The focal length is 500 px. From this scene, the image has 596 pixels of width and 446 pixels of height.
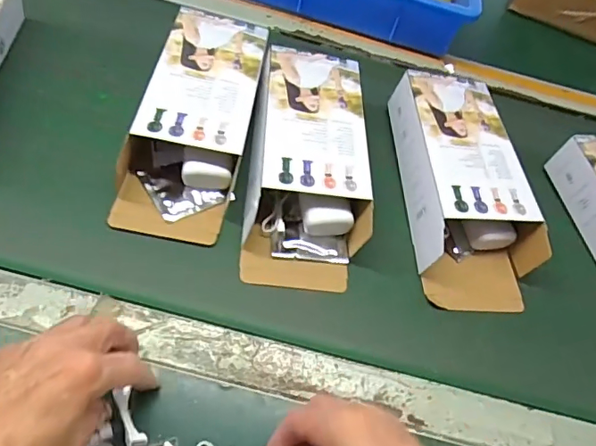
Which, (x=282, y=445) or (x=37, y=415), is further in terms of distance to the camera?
(x=282, y=445)

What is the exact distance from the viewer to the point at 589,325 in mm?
462

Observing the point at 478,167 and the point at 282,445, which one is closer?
the point at 282,445

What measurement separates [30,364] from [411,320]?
310 millimetres

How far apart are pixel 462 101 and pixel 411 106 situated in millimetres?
56

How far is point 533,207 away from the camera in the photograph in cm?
45.5

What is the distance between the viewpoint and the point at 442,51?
633 millimetres

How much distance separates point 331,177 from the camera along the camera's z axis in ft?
1.43

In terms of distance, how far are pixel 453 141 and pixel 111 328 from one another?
1.165 ft

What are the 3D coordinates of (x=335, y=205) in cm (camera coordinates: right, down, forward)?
(3.5, -1.6, 45.4)

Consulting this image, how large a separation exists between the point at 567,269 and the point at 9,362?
18.82 inches

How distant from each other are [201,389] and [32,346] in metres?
0.12

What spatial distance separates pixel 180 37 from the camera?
50.1cm

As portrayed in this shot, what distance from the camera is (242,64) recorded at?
49.8 centimetres

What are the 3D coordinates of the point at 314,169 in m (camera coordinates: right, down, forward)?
(0.015, -0.048, 0.439)

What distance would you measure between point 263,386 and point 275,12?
1.588ft

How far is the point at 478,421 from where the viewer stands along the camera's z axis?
1.243 ft

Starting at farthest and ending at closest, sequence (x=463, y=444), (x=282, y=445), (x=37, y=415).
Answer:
(x=463, y=444)
(x=282, y=445)
(x=37, y=415)

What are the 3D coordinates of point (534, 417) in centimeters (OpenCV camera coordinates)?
(18.6, 15.2, 38.8)

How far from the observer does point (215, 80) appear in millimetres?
478

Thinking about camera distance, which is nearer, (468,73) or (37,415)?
(37,415)

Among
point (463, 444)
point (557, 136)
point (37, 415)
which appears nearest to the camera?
point (37, 415)

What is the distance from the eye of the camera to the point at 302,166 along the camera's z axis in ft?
1.44
